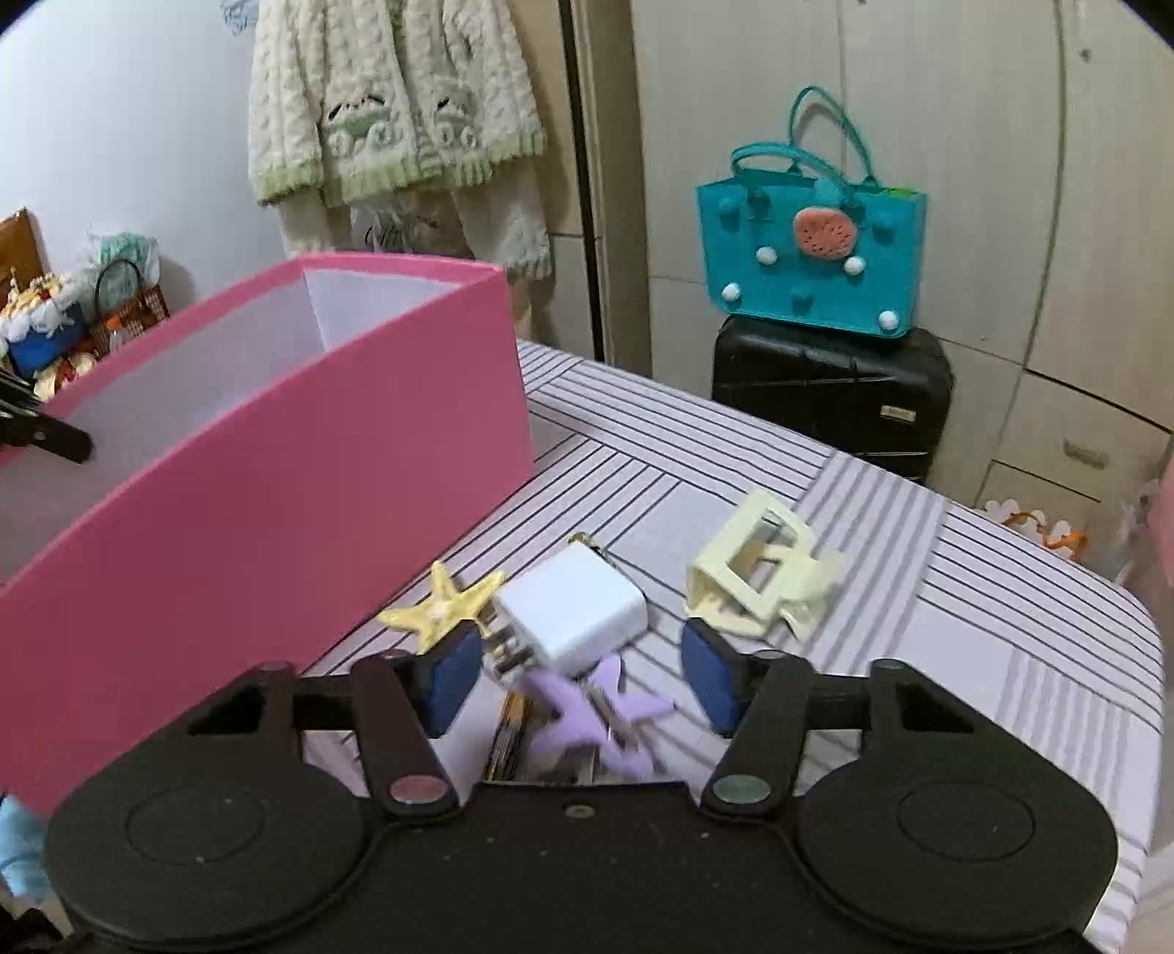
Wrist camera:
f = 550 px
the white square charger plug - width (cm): 4.6
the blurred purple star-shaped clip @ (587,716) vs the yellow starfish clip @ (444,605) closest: blurred purple star-shaped clip
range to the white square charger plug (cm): 19.4
